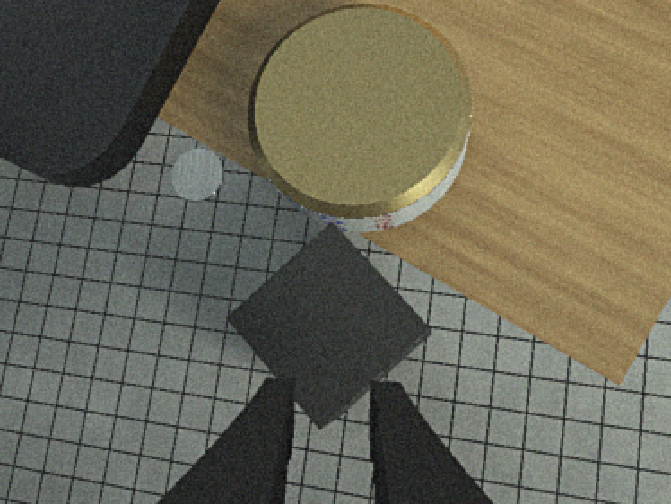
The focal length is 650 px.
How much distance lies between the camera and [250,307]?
220 mm

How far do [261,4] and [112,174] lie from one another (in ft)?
0.332

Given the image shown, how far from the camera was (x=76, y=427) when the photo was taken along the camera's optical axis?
27.2 cm

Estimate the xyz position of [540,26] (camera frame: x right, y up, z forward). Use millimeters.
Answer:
(86, 94, 272)

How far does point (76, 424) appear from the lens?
27.3cm

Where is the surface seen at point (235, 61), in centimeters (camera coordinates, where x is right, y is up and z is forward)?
(-4.4, 8.5, 28.9)

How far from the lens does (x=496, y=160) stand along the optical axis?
0.265 metres

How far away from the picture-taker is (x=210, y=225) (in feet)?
0.914

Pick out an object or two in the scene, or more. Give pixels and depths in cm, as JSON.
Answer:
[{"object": "block", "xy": [329, 325], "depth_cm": 21.5}, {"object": "coin", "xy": [198, 174], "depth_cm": 28.1}, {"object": "can", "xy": [361, 117], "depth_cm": 23.9}]

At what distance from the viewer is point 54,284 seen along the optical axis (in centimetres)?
28.4

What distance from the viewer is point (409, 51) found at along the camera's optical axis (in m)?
0.241

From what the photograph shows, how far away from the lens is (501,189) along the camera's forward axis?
0.263 metres
